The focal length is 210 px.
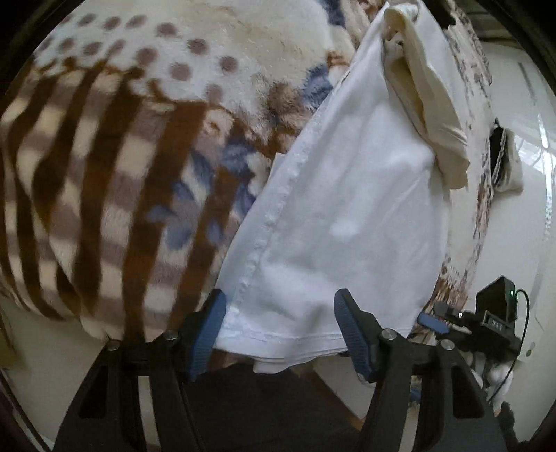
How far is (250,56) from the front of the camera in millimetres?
77

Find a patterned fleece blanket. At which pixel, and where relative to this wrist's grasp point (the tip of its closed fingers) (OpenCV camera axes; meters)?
(104,167), offset (-0.071, -0.061, -0.070)

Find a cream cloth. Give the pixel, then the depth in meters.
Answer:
(427, 101), 0.119 meters

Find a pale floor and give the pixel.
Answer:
(514, 226)

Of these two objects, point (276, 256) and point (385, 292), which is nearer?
point (276, 256)

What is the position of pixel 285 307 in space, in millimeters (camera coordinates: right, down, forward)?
(3, 43, 119)

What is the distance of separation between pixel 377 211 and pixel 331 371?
2.849 ft

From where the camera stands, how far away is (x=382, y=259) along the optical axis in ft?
0.514

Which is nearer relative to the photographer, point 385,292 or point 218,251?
point 218,251

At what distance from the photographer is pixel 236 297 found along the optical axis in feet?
0.350

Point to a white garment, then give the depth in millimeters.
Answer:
[348, 223], 129 millimeters

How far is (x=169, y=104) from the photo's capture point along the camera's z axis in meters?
0.068

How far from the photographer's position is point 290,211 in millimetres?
107

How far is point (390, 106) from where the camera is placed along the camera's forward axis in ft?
0.414

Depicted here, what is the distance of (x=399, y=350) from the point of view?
62 millimetres

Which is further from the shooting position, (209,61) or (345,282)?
(345,282)

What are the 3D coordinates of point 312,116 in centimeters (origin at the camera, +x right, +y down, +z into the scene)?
(1.7, -6.2, 10.0)

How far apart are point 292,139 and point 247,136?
23 millimetres

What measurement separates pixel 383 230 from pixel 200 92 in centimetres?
14.9

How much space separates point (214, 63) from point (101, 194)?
0.075 metres

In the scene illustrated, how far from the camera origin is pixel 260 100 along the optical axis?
0.087 metres
